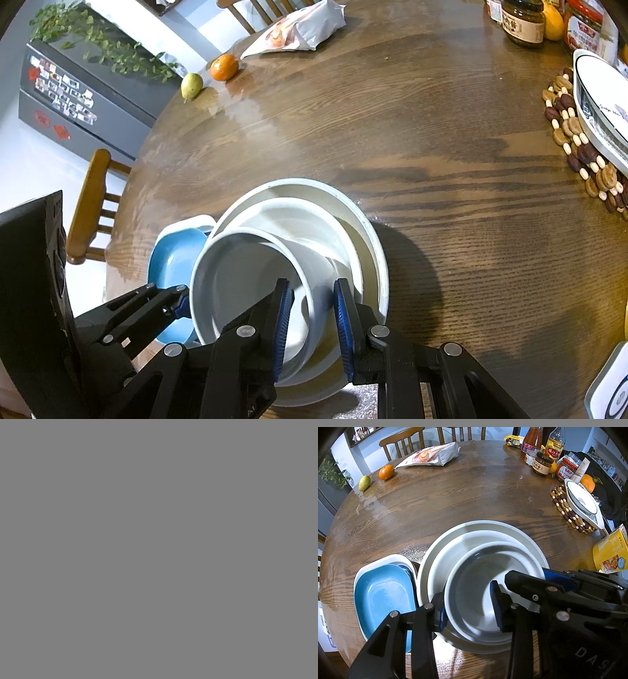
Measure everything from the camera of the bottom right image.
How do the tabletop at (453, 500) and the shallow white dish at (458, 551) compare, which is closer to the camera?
The shallow white dish.
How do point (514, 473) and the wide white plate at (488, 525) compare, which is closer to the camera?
The wide white plate at (488, 525).
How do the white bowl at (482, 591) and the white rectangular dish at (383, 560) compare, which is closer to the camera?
The white bowl.
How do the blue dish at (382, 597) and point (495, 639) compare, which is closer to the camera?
Point (495, 639).
